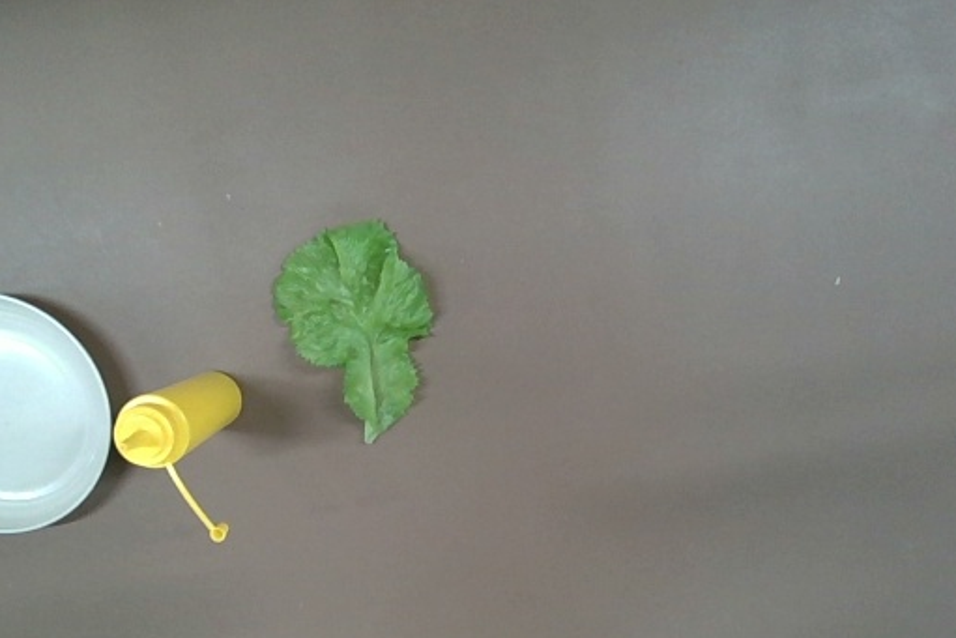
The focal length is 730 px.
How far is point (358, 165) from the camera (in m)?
0.560
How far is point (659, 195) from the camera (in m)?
0.550
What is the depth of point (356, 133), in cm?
55.5
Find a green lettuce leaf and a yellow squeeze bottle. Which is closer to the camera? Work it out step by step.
Green lettuce leaf: at (354, 305), depth ~ 57.1 cm
Yellow squeeze bottle: at (167, 421), depth ~ 46.1 cm
Compare the depths: 46.1 < 57.1
Closer to the camera: yellow squeeze bottle
